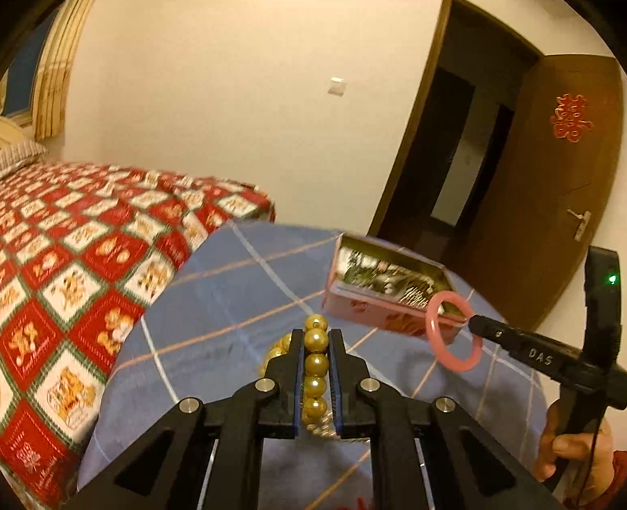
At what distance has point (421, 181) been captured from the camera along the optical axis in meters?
2.799

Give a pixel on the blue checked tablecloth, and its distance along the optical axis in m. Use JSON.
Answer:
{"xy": [239, 300], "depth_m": 0.270}

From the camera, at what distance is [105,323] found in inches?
7.43

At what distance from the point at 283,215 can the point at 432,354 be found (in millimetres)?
1389

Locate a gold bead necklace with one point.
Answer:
(315, 363)

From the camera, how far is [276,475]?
4.85 inches

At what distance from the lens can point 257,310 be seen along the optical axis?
0.268 meters

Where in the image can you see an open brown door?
(552,176)

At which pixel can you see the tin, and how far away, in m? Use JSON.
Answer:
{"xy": [351, 305], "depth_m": 0.285}

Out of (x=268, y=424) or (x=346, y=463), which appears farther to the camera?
(x=346, y=463)

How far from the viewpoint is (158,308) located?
0.220 m

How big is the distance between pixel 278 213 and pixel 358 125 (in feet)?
2.404

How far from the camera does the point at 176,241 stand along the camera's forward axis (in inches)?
13.22

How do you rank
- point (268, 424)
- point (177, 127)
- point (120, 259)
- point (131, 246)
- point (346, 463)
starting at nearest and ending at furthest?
point (268, 424) → point (346, 463) → point (120, 259) → point (131, 246) → point (177, 127)

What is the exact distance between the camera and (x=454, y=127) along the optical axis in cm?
240.5

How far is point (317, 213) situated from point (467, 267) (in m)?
1.150

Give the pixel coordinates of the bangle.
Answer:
[435,333]

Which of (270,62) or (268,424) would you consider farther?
(270,62)

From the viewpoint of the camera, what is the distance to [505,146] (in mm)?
1252

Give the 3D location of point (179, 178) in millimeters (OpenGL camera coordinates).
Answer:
(-370, 219, -592)

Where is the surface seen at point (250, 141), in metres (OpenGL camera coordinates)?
(-0.375, 0.684, -1.342)

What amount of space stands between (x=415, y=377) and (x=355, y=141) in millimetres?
1319
